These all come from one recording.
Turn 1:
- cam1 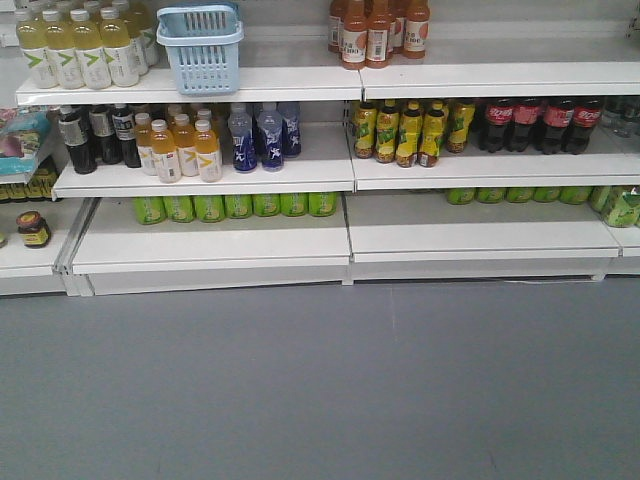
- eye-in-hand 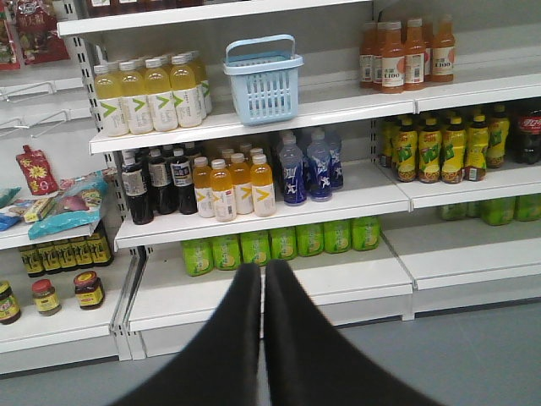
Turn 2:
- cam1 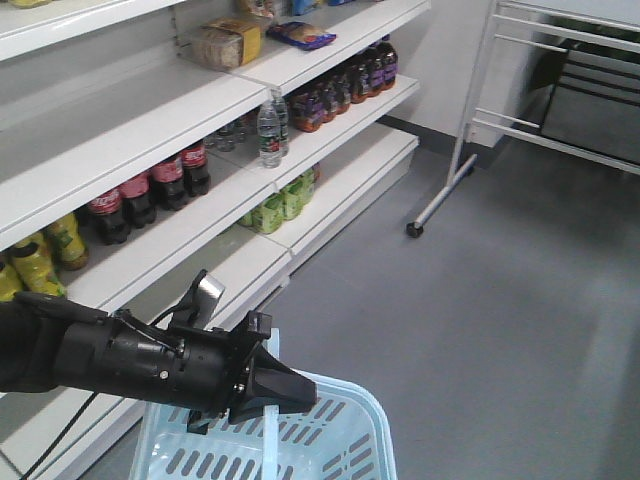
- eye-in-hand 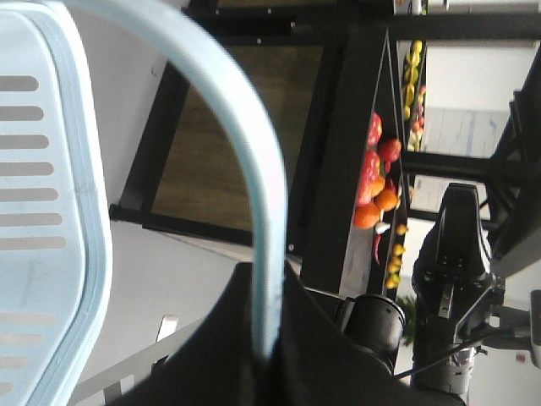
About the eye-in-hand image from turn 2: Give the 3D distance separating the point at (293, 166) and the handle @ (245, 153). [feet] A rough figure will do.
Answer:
4
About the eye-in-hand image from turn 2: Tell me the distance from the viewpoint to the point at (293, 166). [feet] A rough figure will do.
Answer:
4
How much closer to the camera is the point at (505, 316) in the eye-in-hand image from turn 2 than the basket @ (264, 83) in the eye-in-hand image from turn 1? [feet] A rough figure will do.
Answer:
2
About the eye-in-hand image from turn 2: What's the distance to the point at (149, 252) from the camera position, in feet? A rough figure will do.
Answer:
5
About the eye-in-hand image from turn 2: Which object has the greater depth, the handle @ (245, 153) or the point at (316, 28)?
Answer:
point at (316, 28)
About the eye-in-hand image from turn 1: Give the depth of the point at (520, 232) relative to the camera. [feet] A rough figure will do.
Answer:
5
